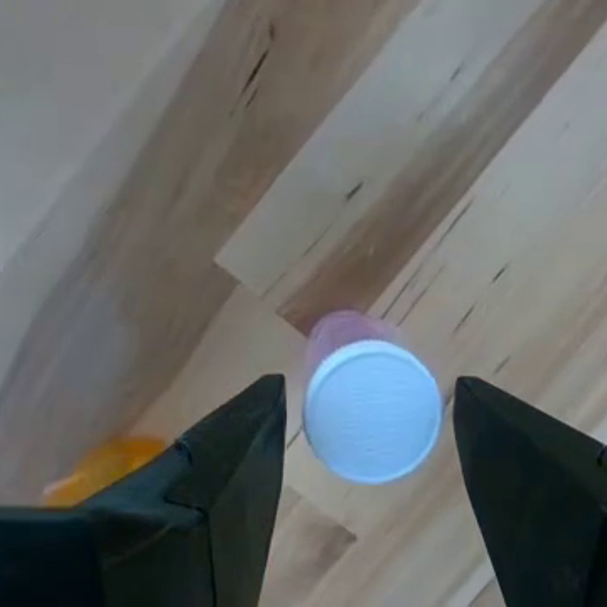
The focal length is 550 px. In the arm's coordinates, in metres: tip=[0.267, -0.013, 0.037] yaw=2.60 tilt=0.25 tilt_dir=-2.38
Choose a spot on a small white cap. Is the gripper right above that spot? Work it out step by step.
Small white cap: at (373, 405)
Going straight down, the gripper lands at: (381, 403)
Offset right in the image ≈ -0.003 m
Offset up in the image ≈ 0.003 m
Image right, in the arm's axes = (cos(yaw), sin(yaw)) = (cos(2.60), sin(2.60)) = (-0.857, 0.516)
Image up, in the arm's axes = (-sin(yaw), cos(yaw)) = (-0.516, -0.857)
Move = offset right × image right + offset up × image up = -0.003 × (-0.857, 0.516) + 0.003 × (-0.516, -0.857) = (0.001, -0.004) m
New position = tip + move = (0.267, -0.013) + (0.001, -0.004) = (0.268, -0.017) m
Distance to move = √(0.001² + (-0.004)²) = 0.004 m
Lined up (within 0.02 m)? 0.004 < 0.02, so yes
